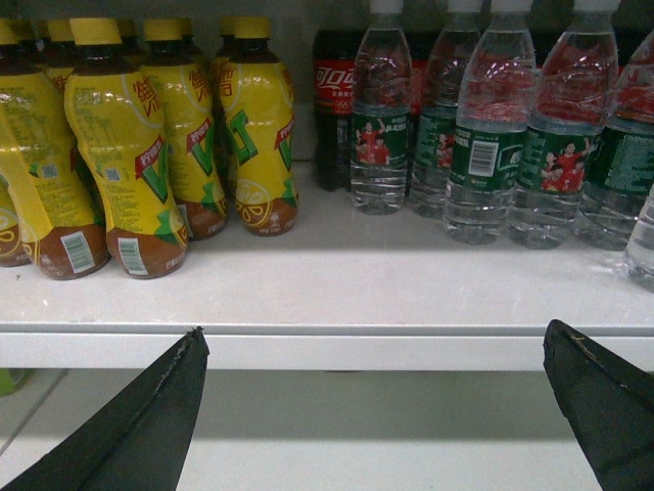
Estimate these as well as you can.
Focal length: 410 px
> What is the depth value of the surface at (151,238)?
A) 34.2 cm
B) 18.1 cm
A)
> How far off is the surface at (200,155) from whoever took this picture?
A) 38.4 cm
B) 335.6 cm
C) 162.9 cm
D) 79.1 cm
A)
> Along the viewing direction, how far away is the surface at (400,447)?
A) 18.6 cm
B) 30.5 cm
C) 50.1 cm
C)
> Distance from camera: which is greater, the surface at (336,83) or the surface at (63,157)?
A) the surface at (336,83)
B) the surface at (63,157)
A)
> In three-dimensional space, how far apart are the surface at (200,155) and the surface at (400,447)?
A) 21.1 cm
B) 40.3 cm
B)
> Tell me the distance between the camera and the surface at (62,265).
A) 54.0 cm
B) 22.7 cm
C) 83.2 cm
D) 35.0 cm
D)
